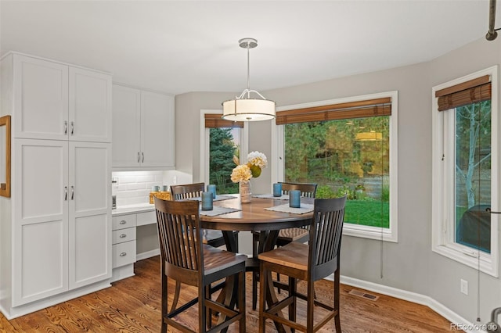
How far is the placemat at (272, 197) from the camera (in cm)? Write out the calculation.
Endpoints: (252, 195), (288, 197)
Physical span ~ 37.4 cm
Apparent span = sqrt((288 - 252)**2 + (197 - 195)**2) = 36 px
Focal length ~ 310 px
Depth = focal length * physical span / apparent span = 310 * 37.4 / 36 = 322.1 cm
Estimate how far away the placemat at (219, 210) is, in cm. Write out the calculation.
Endpoints: (200, 215), (238, 208)
Physical span ~ 28.6 cm
Apparent span = sqrt((238 - 200)**2 + (215 - 208)**2) = 39 px
Depth = focal length * physical span / apparent span = 310 * 28.6 / 39 = 227.3 cm
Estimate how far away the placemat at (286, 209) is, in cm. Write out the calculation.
Endpoints: (264, 208), (313, 208)
Physical span ~ 38.8 cm
Apparent span = 313 - 264 = 49 px
Depth = focal length * physical span / apparent span = 310 * 38.8 / 49 = 245.5 cm
